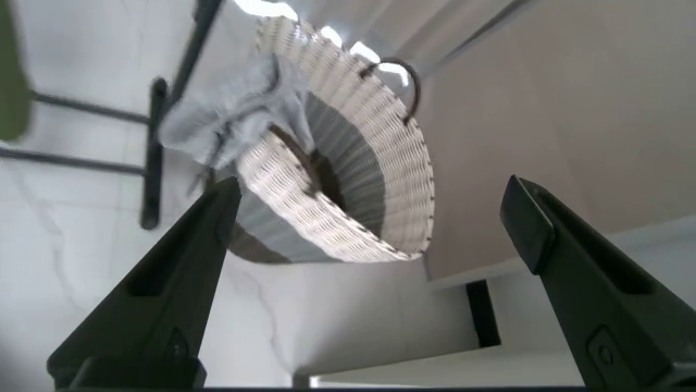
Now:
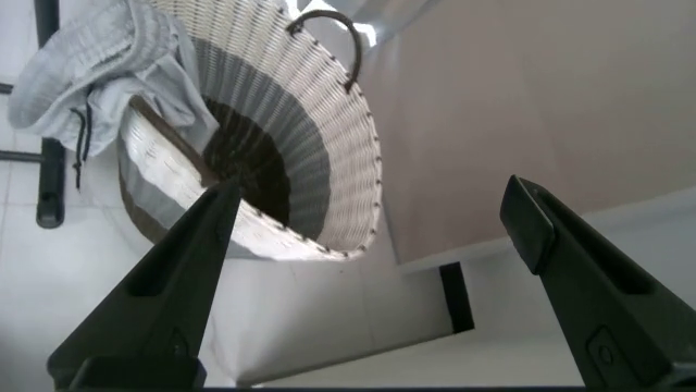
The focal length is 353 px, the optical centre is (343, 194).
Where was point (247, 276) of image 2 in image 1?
[300, 282]
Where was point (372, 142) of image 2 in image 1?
[426, 165]
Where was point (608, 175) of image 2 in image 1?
[624, 200]
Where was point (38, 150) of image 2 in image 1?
[142, 166]
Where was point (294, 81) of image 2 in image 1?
[358, 113]
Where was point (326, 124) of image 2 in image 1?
[383, 150]
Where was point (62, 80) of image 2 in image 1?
[206, 111]
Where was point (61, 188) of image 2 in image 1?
[158, 197]
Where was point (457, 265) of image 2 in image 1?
[483, 283]
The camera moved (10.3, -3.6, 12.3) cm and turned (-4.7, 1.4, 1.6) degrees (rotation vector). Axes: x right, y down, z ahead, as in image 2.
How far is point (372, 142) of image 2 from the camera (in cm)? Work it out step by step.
Match in image 1: (426, 165)
Lens distortion: small
With the camera's turn undone = (426, 165) rotated by (4.7, -1.4, -1.6) degrees = (417, 134)
Shift in x = 417 − 372 = 45 px
Pixels from centre = 417 − 343 = 74 px
Depth = (focal length × move right − pixels from centre × move ahead) / shift = (353 × 10.3 − 74 × 12.3) / 45 = (3635.9 − 910.2) / 45 = 2725.7 / 45 = 60.6 cm
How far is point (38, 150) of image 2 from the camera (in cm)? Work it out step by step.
Match in image 1: (142, 166)
Lens distortion: small
With the camera's turn undone = (142, 166) rotated by (4.7, -1.4, -1.6) degrees = (127, 142)
Shift in x = 127 − 38 = 89 px
Pixels from centre = 127 − 343 = -216 px
Depth = (focal length × move right − pixels from centre × move ahead) / shift = (353 × 10.3 − (-216) × 12.3) / 89 = (3635.9 − (-2656.8)) / 89 = 6292.7 / 89 = 70.7 cm
